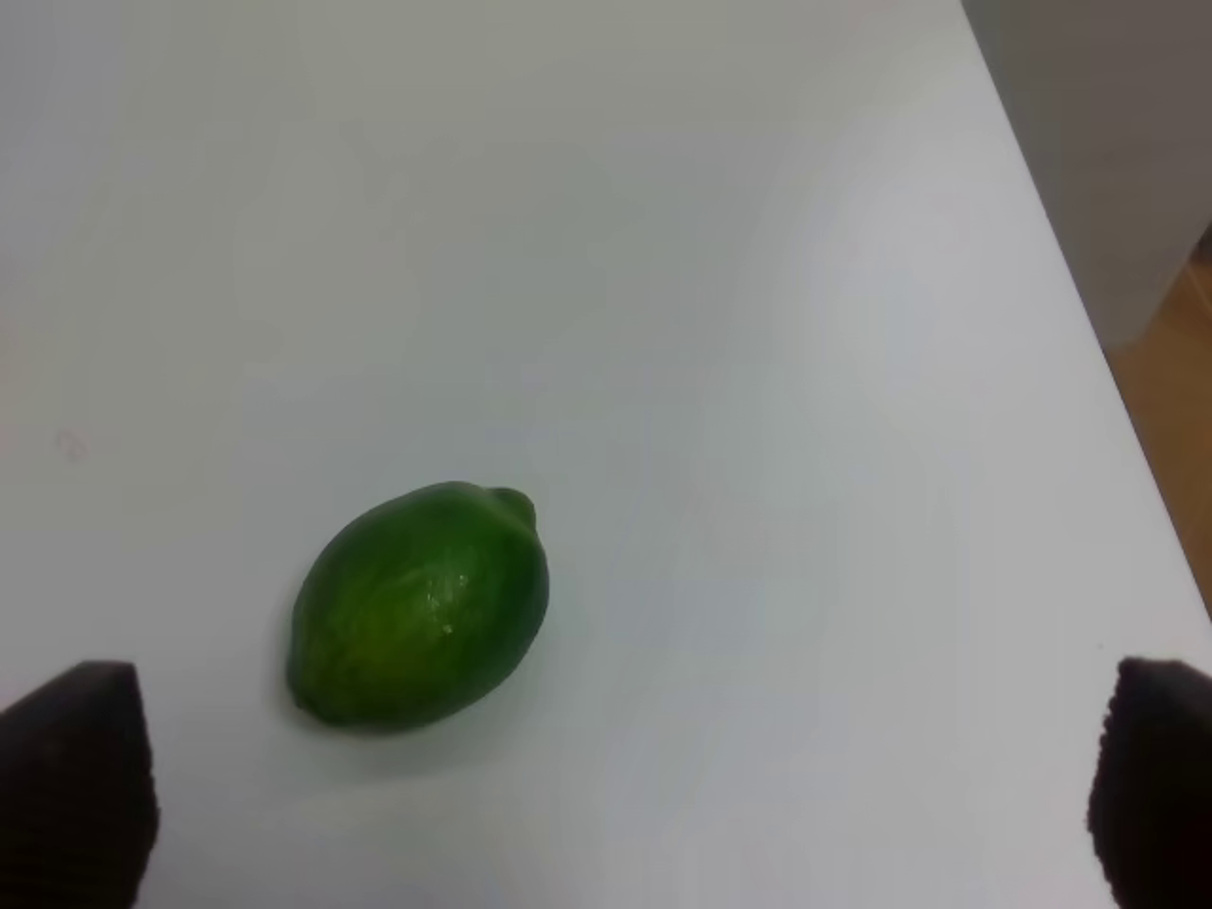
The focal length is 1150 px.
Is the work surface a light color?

Yes, it's white.

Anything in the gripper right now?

No, the gripper is open and isn't holding or touching anything.

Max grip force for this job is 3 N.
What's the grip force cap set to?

It's capped at 3 N.

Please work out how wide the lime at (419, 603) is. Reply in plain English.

Around 76 millimeters across.

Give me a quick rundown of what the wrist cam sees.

A single green lime sits on a plain white surface, left of center. Dark gripper fingertips show at the lower left and lower right edges. Past the surface's edge on the right there's a grey area and a bit of brown.

